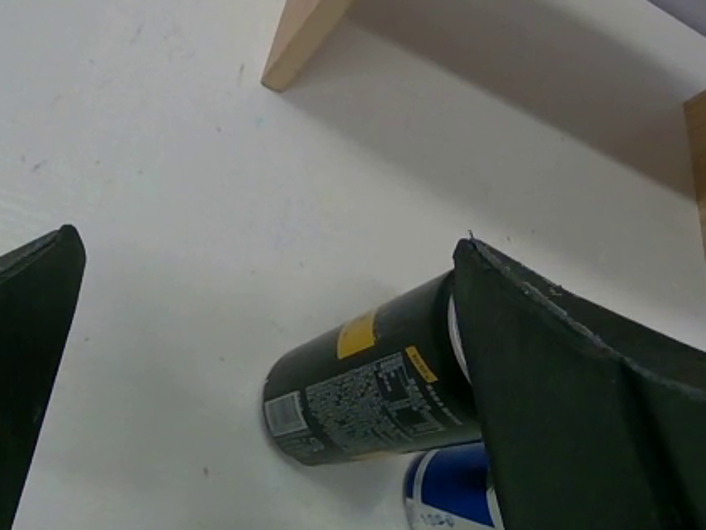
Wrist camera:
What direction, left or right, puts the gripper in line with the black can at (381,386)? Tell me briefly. To center on the black can at (381,386), the arm must translate right.
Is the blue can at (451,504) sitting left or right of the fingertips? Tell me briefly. In this image, the blue can at (451,504) sits on the gripper's right.
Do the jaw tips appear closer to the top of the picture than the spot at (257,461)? Yes.
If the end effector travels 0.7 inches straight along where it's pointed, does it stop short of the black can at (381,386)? no
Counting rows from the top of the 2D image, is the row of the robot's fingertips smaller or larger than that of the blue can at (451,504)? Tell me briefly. The row number is smaller for the robot's fingertips.
